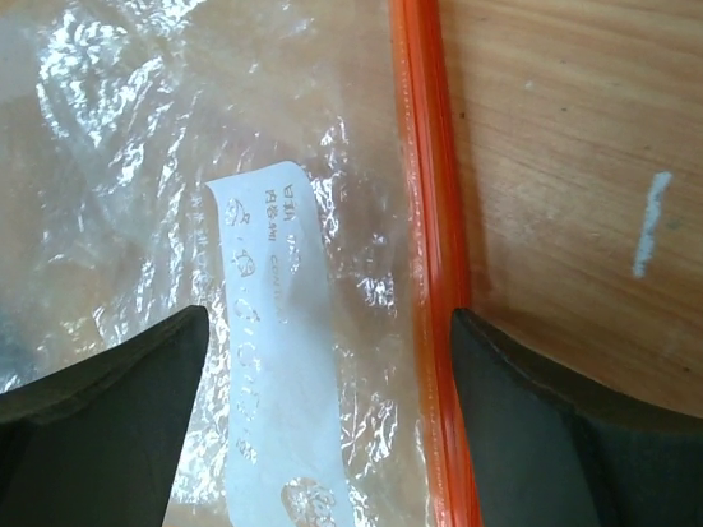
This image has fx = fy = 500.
<question>Which is the closer of the two, the zipper located at [426, 143] or the spot at pixel [177, 161]?</question>
<answer>The zipper located at [426, 143]</answer>
<question>Tell me by how much the spot at pixel [595, 276] is farther from the camera than the spot at pixel [61, 499]. A rough figure will do.</question>
<answer>About 57 mm</answer>
<question>i need the depth for the spot at pixel [539, 340]
A rough figure will do.</question>
<answer>About 143 mm</answer>
